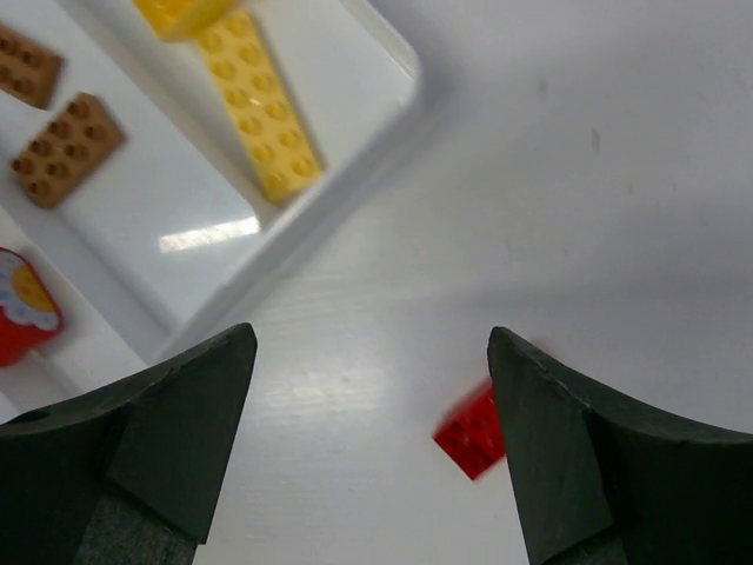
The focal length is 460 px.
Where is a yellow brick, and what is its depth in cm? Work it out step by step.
Position in the image: (233, 50)
Edge pixels: (231, 119), (286, 94)
Size in the image = sqrt((286 - 231)**2 + (119 - 94)**2) = 60 px
Physical size ~ 3.2 cm
Depth = focal length * physical size / size in the image = 460 * 3.2 / 60 = 24.5 cm
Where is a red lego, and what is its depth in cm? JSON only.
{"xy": [468, 434], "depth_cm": 23.4}
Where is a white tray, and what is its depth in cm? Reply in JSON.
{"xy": [168, 234], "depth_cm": 25.9}
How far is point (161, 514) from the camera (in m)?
0.092
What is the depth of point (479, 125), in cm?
23.0
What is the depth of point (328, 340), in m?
0.256
